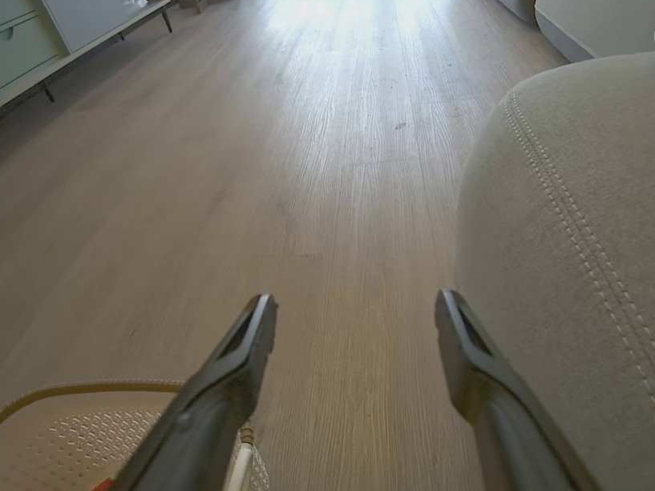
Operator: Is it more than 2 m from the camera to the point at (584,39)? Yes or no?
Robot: No
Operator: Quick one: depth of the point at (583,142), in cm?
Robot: 24.8 cm
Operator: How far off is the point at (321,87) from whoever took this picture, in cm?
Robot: 129.0 cm
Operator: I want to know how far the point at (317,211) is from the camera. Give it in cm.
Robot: 81.2 cm
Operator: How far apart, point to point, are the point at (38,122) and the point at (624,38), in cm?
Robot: 184.4 cm
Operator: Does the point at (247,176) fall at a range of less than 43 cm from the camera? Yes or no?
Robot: No
